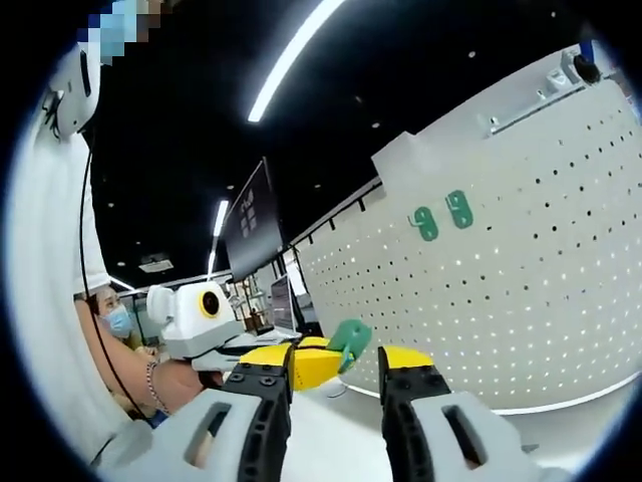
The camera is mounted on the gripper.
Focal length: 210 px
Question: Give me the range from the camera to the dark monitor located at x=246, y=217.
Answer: 85.0 centimeters

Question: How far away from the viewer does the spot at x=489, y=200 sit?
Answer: 18.5 centimeters

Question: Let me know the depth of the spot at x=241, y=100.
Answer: 162.6 centimeters

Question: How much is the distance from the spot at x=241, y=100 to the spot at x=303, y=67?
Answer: 70.3 centimeters

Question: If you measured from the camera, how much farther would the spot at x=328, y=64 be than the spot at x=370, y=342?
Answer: 117.1 centimeters

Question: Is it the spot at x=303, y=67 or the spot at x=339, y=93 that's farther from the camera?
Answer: the spot at x=339, y=93

